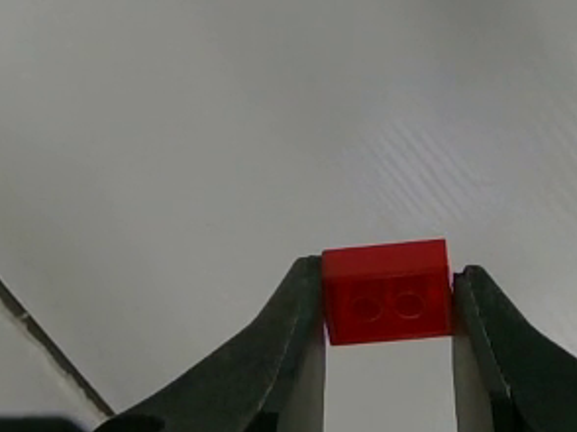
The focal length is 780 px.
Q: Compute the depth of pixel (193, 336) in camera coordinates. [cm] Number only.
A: 38.6
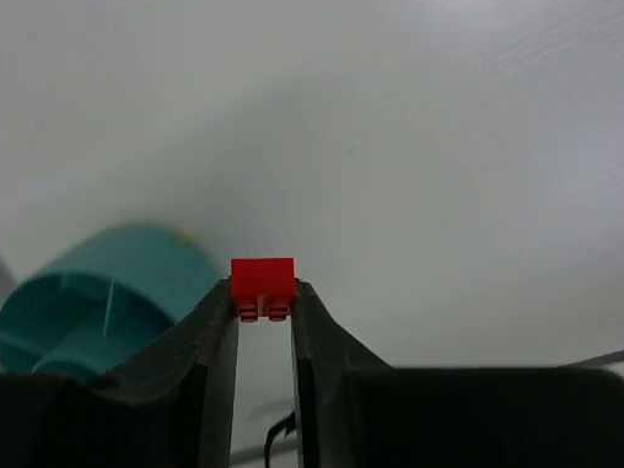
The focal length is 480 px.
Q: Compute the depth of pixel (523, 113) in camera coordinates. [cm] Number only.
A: 29.9
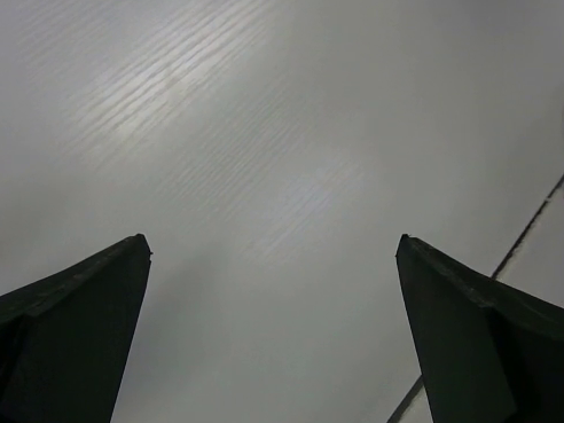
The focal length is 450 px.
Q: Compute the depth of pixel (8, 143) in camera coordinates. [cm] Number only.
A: 23.9
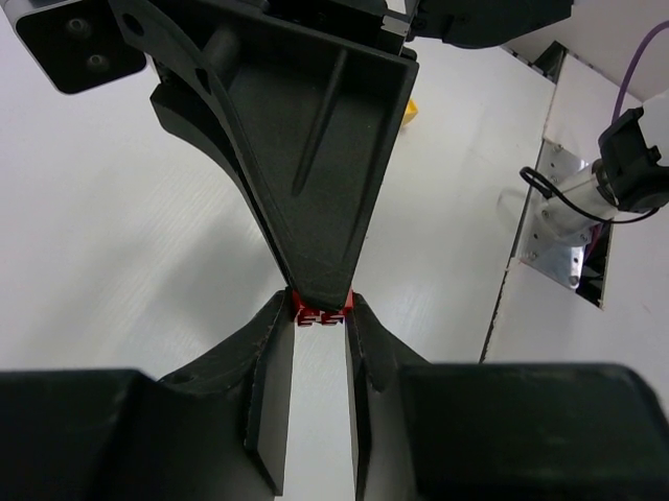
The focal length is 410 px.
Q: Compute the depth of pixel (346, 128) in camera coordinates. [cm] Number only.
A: 13.1
